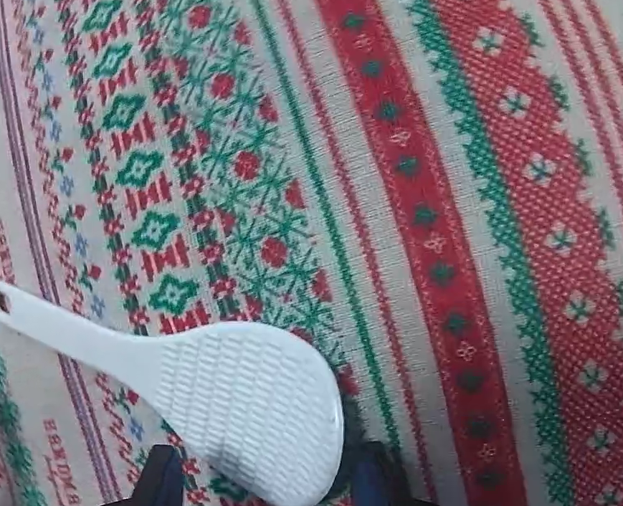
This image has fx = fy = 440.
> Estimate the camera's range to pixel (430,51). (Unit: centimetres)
9.1 cm.
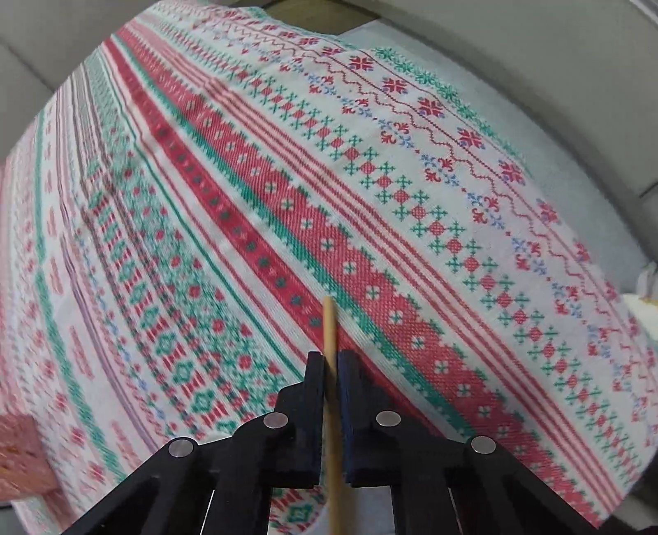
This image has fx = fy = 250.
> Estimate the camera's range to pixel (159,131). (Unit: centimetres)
16.5 cm.
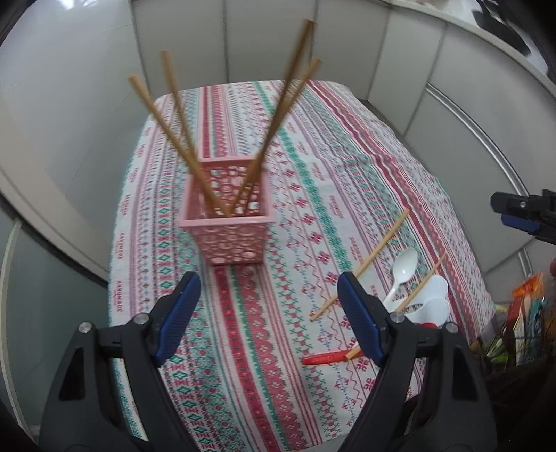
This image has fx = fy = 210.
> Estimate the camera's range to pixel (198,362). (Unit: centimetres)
17.7 cm.
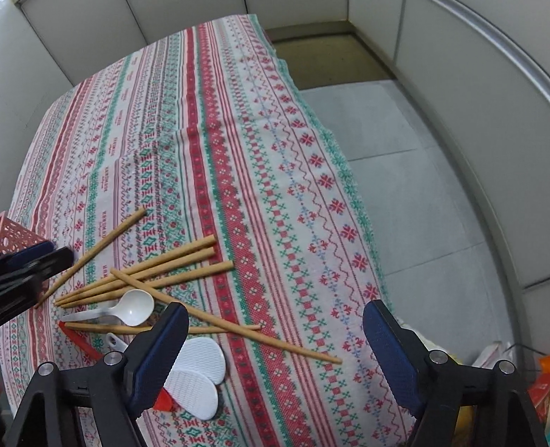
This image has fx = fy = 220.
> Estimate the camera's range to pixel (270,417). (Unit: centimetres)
16.8 cm.
